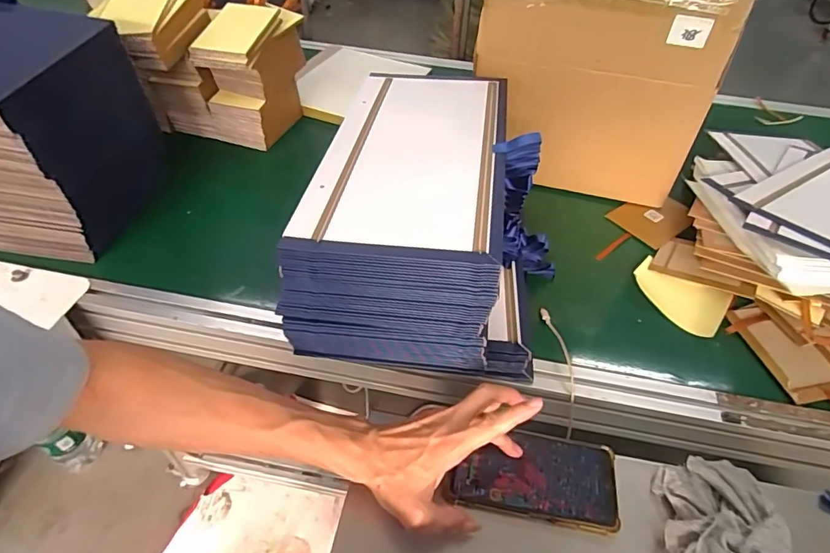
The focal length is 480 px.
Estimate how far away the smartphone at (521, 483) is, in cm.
48.2
